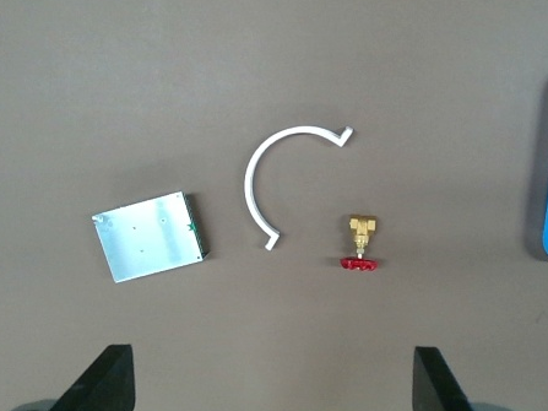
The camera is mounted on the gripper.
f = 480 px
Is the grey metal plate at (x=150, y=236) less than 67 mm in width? no
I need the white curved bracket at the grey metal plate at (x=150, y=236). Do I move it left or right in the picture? left
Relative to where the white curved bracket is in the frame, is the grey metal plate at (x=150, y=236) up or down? down
